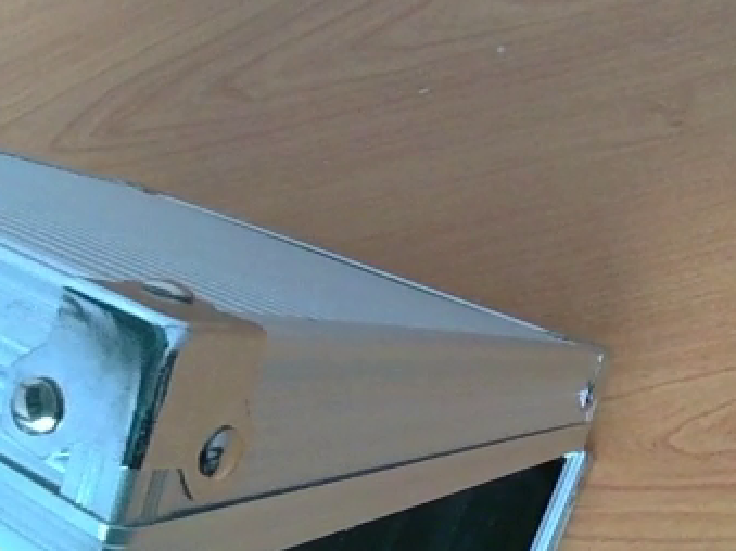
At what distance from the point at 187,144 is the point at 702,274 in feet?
0.788

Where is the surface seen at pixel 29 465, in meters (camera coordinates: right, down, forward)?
(-0.033, 0.019, 0.084)

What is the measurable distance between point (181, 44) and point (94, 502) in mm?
381

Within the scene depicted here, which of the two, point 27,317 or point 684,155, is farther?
point 684,155

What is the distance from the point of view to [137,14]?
448 millimetres

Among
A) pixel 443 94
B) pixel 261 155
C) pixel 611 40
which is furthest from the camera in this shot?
pixel 261 155

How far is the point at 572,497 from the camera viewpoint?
28.7 cm

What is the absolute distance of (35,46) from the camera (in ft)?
1.548

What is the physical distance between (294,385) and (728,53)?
28.1cm

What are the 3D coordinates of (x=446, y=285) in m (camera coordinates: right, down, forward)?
(0.031, 0.004, 0.336)

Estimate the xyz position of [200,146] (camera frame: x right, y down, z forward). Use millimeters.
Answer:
(-78, -60, 406)

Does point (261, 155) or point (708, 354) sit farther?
point (261, 155)

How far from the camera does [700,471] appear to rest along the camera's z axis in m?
0.280

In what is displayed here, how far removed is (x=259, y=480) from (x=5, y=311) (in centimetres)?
3.3

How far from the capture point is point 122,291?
0.084m

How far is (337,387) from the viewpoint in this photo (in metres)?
0.107

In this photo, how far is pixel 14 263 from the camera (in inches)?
3.47

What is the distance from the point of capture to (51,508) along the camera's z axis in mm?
82

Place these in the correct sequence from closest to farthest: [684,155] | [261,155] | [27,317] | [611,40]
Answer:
[27,317] → [684,155] → [611,40] → [261,155]

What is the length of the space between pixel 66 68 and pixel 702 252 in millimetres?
334

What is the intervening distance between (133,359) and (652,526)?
0.810ft

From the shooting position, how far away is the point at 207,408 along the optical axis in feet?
0.277
